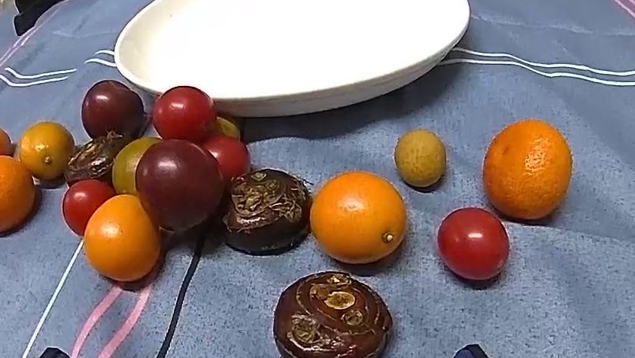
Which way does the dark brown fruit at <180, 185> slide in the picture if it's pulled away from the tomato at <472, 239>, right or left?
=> left
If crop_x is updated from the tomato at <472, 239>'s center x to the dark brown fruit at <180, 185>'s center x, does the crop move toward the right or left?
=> left
